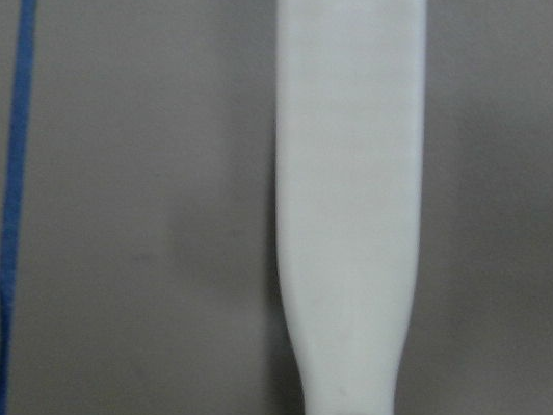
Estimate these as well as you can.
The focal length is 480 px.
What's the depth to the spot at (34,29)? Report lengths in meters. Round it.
Roughly 0.25 meters
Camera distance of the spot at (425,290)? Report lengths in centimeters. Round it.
Roughly 23 centimeters
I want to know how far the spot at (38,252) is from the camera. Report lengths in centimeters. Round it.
Roughly 25 centimeters
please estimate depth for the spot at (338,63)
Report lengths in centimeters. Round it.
Roughly 13 centimeters
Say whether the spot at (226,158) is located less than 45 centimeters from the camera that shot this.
Yes
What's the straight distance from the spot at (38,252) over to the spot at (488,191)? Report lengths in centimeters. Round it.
Roughly 22 centimeters
